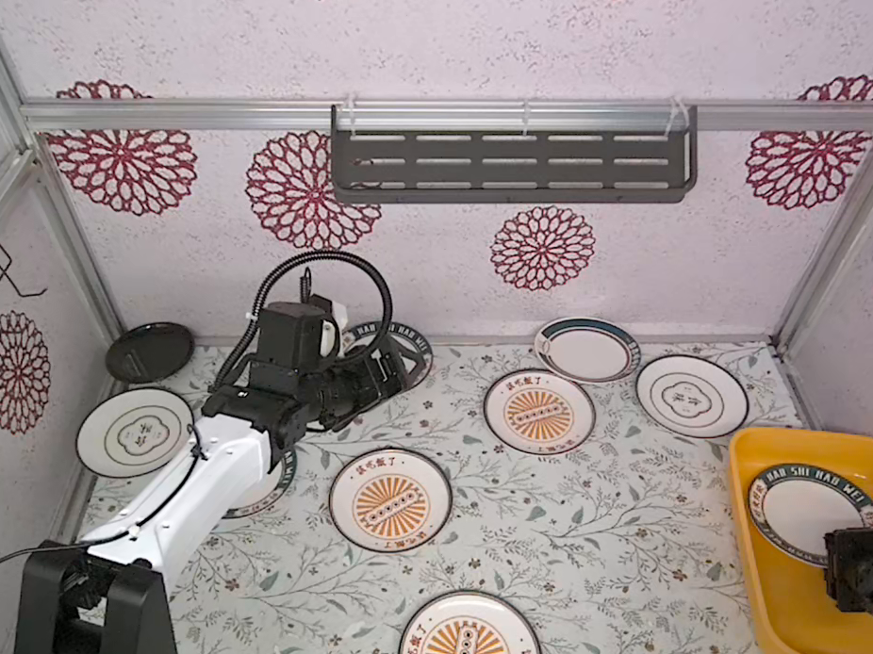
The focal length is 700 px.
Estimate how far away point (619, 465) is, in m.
1.080
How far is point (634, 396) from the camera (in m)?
1.154
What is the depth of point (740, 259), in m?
1.168
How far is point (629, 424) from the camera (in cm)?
113.6
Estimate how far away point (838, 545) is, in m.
0.865
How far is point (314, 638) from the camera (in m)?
0.904
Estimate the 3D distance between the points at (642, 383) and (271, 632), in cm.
71.1
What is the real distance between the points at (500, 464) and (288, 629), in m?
0.395
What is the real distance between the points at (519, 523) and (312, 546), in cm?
29.8
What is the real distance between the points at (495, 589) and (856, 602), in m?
0.445
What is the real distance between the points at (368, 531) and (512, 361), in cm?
41.4
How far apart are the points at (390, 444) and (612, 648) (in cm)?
44.0
